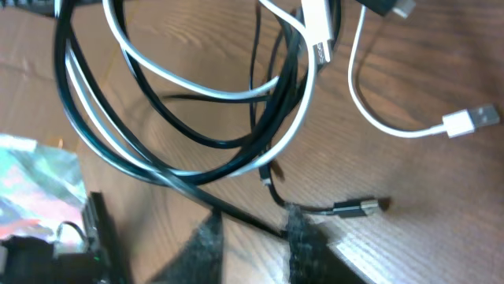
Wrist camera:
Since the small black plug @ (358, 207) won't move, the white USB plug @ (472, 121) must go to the left in the image to meet it.
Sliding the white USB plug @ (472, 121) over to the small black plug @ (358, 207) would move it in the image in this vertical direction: down.
